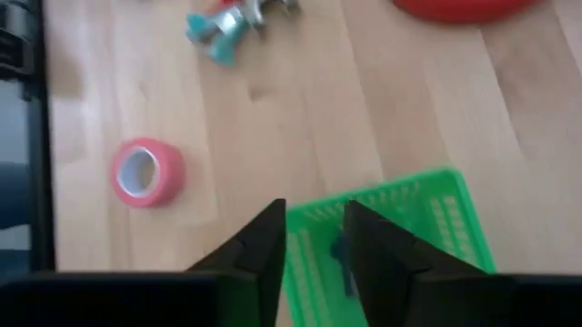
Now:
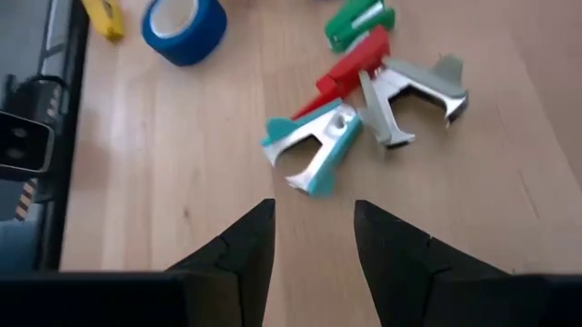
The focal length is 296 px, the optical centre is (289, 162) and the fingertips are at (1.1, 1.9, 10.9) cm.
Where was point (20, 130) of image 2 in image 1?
[4, 38]
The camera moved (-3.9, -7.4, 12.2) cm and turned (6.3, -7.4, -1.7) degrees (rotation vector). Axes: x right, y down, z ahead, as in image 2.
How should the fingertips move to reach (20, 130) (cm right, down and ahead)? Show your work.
Same point in image 1: (4, 38)
Lens distortion: small
With the camera's turn undone = (4, 38) rotated by (-6.3, 7.4, 1.7) degrees = (81, 78)
Shift in x = 81 − 20 = 61 px
Pixels from centre = 81 − 289 = -208 px
Depth = (focal length × move right − pixels from centre × move ahead) ÷ shift = (296 × (-3.9) − (-208) × 12.2) ÷ 61 = (-1154.4 − (-2537.6)) ÷ 61 = 1383.2 ÷ 61 = 22.7 cm
Right of the camera ≈ -20.9 cm
Down from the camera ≈ -2.5 cm
From the fingertips = (right, down, depth) − fingertips = (-20.9, -2.5, 22.7) − (1.1, 1.9, 10.9) = (-22.0, -4.4, 11.8) cm
Between the fingers? no
